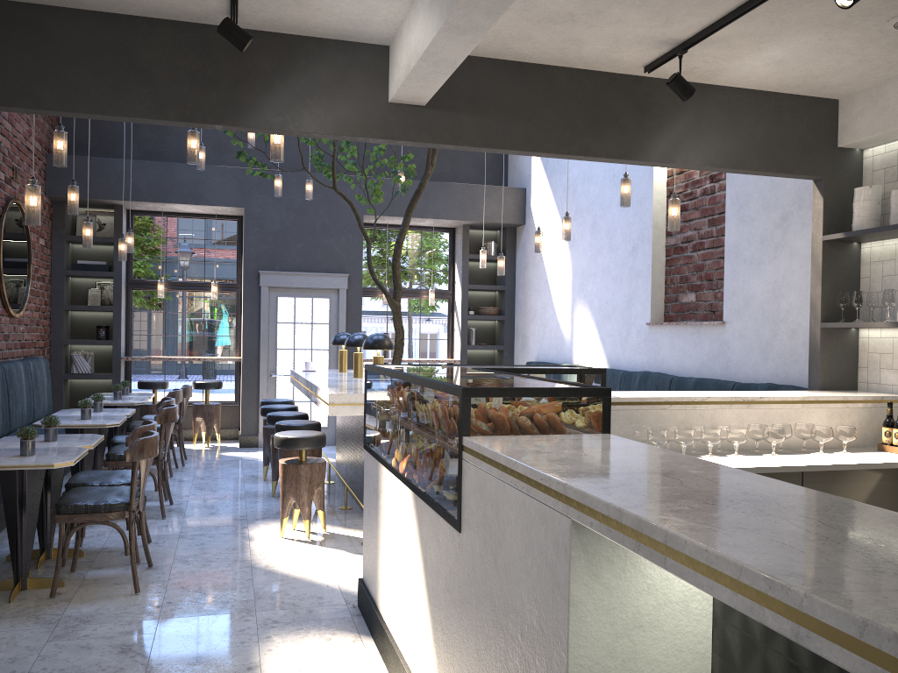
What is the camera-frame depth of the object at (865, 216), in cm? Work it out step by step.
Edge pixels: (853, 213), (880, 216)
Actual span across the view ≈ 16.7 cm
Apparent span = √((880 - 853)² + (216 - 213)²) = 27 px
Focal length ≈ 780 px
Distance from the camera = focal length × actual span / apparent span = 780 × 16.7 / 27 = 482.4 cm
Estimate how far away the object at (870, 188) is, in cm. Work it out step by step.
Edge pixels: (854, 188), (882, 188)
Actual span across the view ≈ 17.5 cm
Apparent span = 882 - 854 = 28 px
Distance from the camera = focal length × actual span / apparent span = 780 × 17.5 / 28 = 487.5 cm
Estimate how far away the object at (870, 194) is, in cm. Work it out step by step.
Edge pixels: (853, 194), (882, 190)
Actual span across the view ≈ 17.6 cm
Apparent span = √((882 - 853)² + (194 - 190)²) = 29 px
Distance from the camera = focal length × actual span / apparent span = 780 × 17.6 / 29 = 473.4 cm
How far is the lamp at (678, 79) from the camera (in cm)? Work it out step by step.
Edge pixels: (677, 56), (692, 95)
Actual span across the view ≈ 22.3 cm
Apparent span = √((692 - 677)² + (95 - 56)²) = 42 px
Distance from the camera = focal length × actual span / apparent span = 780 × 22.3 / 42 = 414.1 cm
